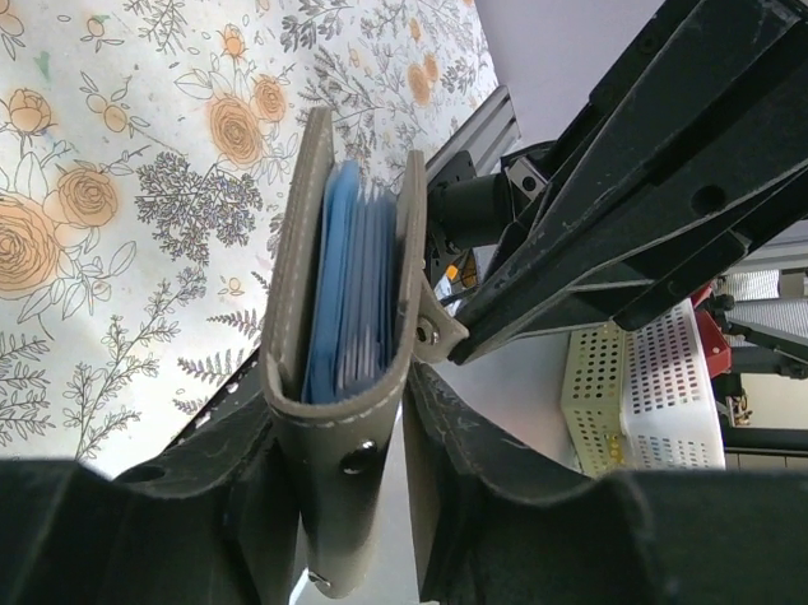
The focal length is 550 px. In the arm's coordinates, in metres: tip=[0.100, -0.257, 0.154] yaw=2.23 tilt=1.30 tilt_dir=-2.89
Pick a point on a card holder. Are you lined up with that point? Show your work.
Card holder: at (331, 436)
Going straight down, the gripper lands at: (79, 390)
Error right in the picture ≈ -0.056 m (as if seen from straight overhead; perspective puts the point's pixel right of the landing spot)
Error up in the picture ≈ -0.016 m
Picture right, in the arm's axes = (cos(yaw), sin(yaw)) = (cos(2.23), sin(2.23)) = (-0.612, 0.790)
Picture up, in the arm's axes = (-sin(yaw), cos(yaw)) = (-0.790, -0.612)
Move = error right * picture right + error up * picture up = -0.056 * (-0.612, 0.790) + (-0.016) * (-0.790, -0.612) = (0.047, -0.034) m
Goal = tip + move = (0.100, -0.257) + (0.047, -0.034) = (0.147, -0.291) m
Length of the move = sqrt(0.047^2 + (-0.034)^2) = 0.058 m
Lined up (within 0.02 m)? 0.058 >= 0.02, so no
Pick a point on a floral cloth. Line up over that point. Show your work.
Floral cloth: at (61, 128)
Going straight down, the gripper lands at: (79, 390)
Error right in the picture ≈ -0.023 m
Error up in the picture ≈ 0.110 m
Picture right, in the arm's axes = (cos(yaw), sin(yaw)) = (cos(2.23), sin(2.23)) = (-0.612, 0.790)
Picture up, in the arm's axes = (-sin(yaw), cos(yaw)) = (-0.790, -0.612)
Move = error right * picture right + error up * picture up = -0.023 * (-0.612, 0.790) + 0.110 * (-0.790, -0.612) = (-0.073, -0.085) m
Goal = tip + move = (0.100, -0.257) + (-0.073, -0.085) = (0.027, -0.342) m
Length of the move = sqrt((-0.073)^2 + (-0.085)^2) = 0.112 m
Lined up to begin with (within 0.02 m)? 0.112 >= 0.02, so no
